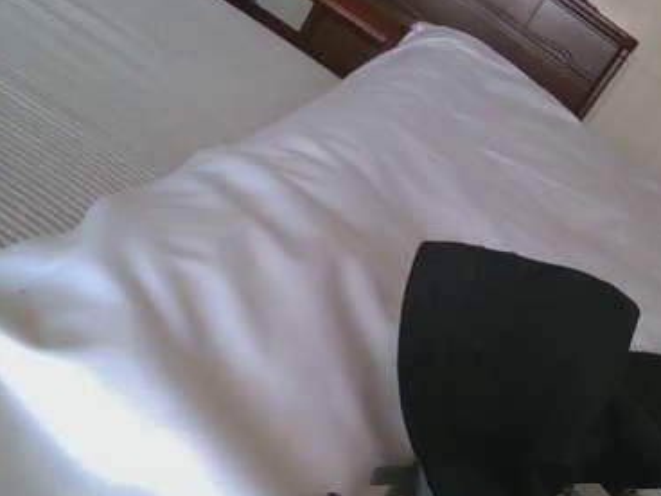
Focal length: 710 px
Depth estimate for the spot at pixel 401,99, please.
Around 67.4 cm
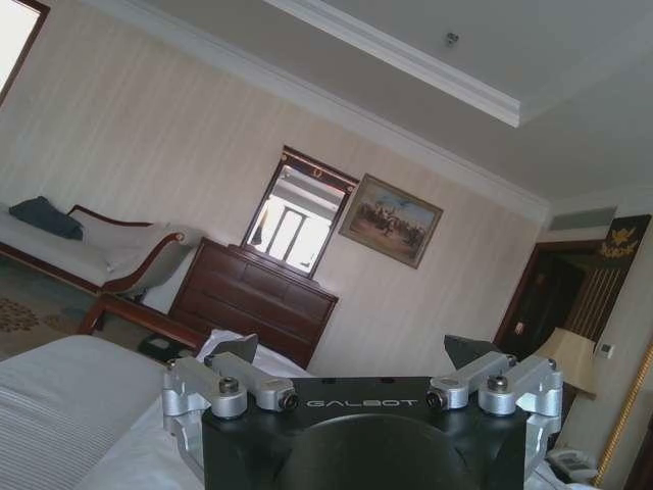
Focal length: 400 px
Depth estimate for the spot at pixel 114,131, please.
Around 345.1 cm
